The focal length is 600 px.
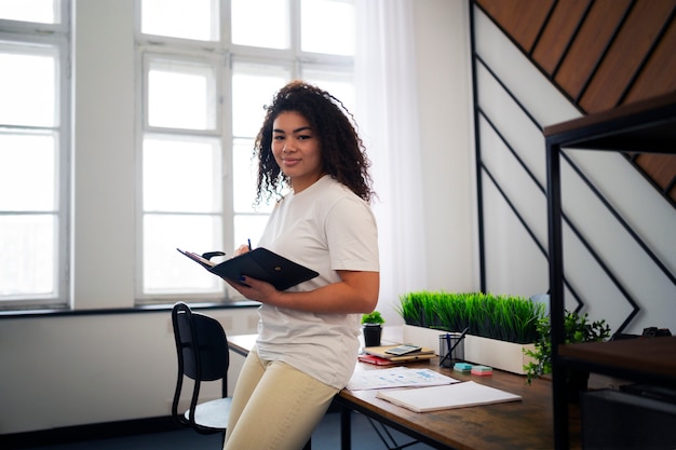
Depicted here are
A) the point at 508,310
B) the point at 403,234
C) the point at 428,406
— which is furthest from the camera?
the point at 403,234

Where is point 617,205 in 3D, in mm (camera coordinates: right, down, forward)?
(1611, -112, 3455)

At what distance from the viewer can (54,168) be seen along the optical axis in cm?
387

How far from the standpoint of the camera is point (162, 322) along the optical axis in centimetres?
379

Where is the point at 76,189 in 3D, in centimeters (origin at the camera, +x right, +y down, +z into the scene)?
(-162, -22, 370)

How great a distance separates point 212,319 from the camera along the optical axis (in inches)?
83.3

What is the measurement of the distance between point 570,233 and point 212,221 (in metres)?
2.38

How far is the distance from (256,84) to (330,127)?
2.83 metres

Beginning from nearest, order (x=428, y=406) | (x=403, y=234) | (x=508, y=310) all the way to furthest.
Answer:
(x=428, y=406), (x=508, y=310), (x=403, y=234)

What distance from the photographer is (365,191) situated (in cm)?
175

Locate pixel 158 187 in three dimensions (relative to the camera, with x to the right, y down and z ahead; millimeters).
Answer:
(-1212, -255, 4035)

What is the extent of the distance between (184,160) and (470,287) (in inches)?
93.7

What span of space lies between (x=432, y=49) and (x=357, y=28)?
0.67 meters

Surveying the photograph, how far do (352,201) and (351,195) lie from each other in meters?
0.02

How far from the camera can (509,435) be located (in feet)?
3.81

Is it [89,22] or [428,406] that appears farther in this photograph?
[89,22]

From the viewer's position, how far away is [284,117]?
5.62 feet

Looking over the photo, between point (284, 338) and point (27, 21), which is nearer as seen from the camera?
point (284, 338)

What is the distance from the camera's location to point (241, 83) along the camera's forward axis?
432 centimetres

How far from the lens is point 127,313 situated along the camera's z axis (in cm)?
372

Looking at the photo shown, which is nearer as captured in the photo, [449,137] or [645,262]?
[645,262]

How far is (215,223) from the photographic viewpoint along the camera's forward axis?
13.8 feet

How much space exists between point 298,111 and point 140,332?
253 cm
